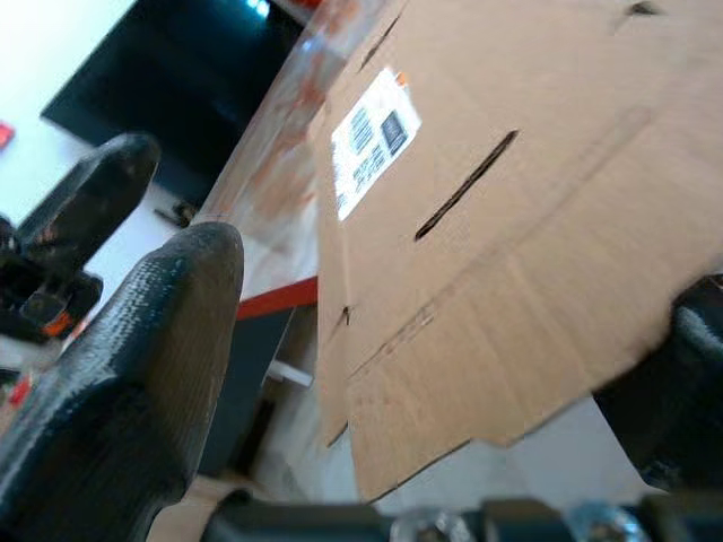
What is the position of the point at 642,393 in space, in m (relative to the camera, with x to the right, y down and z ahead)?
(0.039, 0.018, 0.063)

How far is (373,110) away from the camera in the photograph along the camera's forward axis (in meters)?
0.235

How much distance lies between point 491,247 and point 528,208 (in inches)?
0.43

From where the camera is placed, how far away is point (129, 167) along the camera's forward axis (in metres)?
0.211

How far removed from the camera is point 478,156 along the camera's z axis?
126 mm

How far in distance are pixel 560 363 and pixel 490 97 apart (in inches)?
3.71

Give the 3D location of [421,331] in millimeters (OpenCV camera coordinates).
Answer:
(15, 16, 107)

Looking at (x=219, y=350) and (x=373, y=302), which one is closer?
(x=219, y=350)

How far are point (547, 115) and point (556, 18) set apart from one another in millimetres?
45

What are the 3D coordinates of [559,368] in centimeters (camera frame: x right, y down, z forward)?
(3.1, 1.6, 7.0)

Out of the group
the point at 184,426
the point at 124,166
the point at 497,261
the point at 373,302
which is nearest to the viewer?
the point at 184,426

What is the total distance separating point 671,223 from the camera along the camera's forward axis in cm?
6.6

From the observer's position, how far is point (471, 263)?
103mm

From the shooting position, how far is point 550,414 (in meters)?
0.068

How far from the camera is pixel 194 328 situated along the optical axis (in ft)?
0.222

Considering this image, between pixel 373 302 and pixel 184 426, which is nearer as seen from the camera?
pixel 184 426

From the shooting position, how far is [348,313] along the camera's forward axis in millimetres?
155

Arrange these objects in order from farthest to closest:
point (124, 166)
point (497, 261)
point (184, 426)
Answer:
point (124, 166)
point (497, 261)
point (184, 426)

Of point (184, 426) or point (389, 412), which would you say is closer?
point (184, 426)

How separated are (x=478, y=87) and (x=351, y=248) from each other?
0.073m

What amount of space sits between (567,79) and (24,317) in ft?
0.748

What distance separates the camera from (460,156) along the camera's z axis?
5.37 inches
